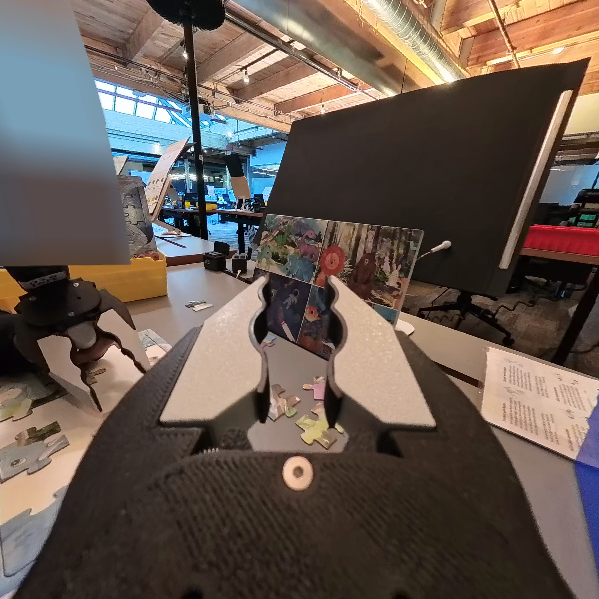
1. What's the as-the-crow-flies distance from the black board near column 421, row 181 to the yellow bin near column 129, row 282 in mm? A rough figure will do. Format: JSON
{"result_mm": 611}
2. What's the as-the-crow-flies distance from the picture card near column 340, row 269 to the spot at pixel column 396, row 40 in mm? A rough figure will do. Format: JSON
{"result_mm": 4077}
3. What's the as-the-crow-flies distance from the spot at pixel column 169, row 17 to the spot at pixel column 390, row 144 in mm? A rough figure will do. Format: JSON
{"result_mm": 1880}
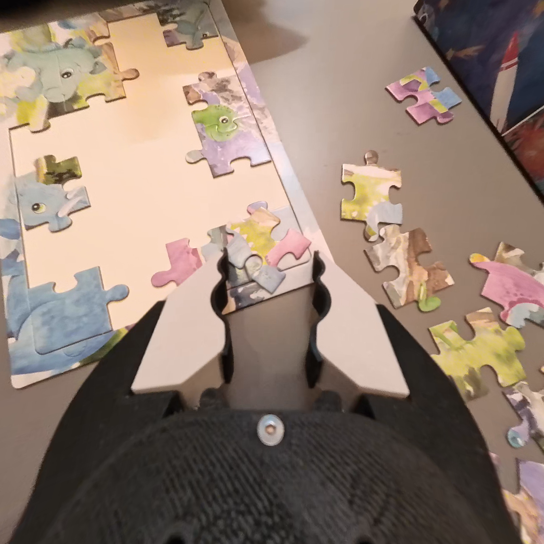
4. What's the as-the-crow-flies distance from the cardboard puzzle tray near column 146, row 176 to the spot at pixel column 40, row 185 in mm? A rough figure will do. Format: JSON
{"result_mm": 78}
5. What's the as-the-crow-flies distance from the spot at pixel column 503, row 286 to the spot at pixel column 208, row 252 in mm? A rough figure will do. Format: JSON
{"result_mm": 206}
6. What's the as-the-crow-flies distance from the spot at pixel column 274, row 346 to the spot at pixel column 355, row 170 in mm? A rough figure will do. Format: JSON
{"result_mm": 145}
